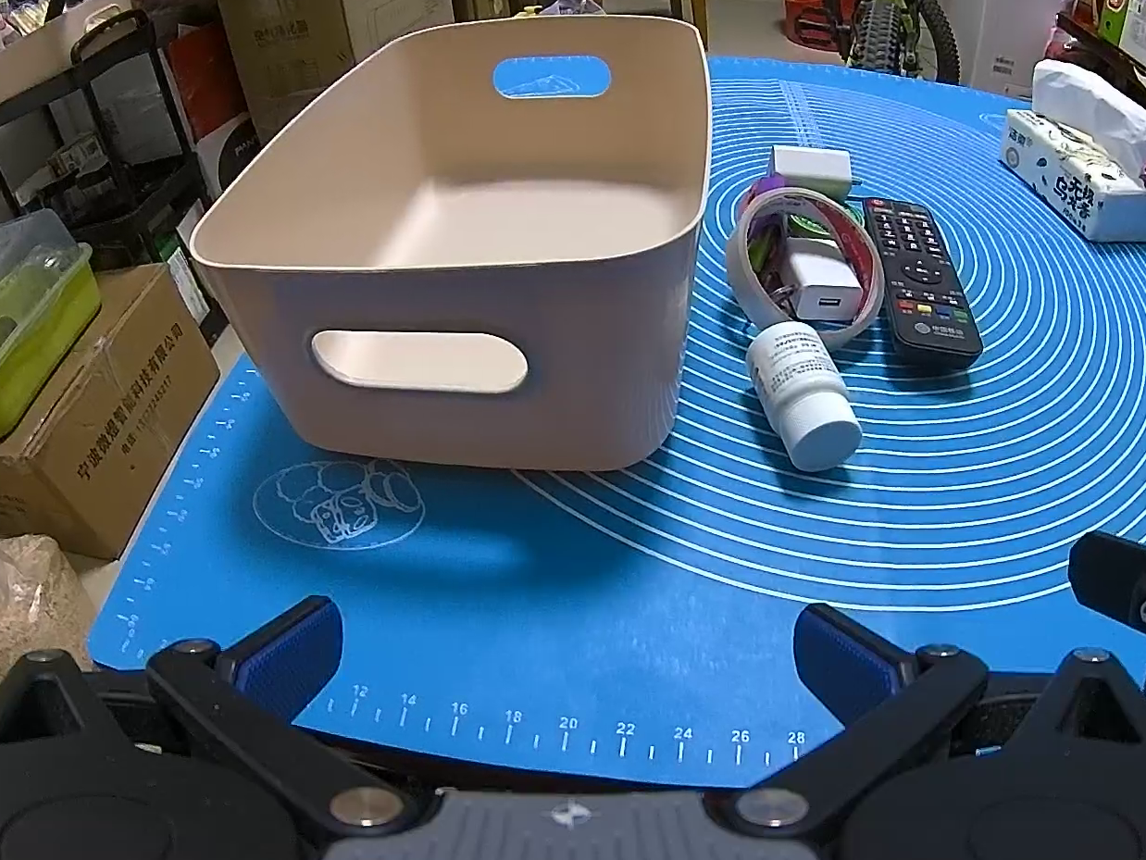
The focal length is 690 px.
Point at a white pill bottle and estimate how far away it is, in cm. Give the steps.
Location: (800, 390)
Opposite edges: (765, 414), (841, 378)
Apparent span = √((841 - 765)² + (414 - 378)²) = 84 px
True span ≈ 3.5 cm
Depth = focal length · true span / apparent span = 690 · 3.5 / 84 = 28.8 cm
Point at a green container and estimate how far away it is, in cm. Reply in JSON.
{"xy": [13, 322], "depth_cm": 70.0}
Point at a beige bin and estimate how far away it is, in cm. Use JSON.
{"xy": [429, 322], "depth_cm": 21.8}
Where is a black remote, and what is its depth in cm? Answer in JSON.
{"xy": [933, 327], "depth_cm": 30.7}
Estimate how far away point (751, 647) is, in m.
0.236
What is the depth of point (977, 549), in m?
0.250
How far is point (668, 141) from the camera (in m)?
0.423
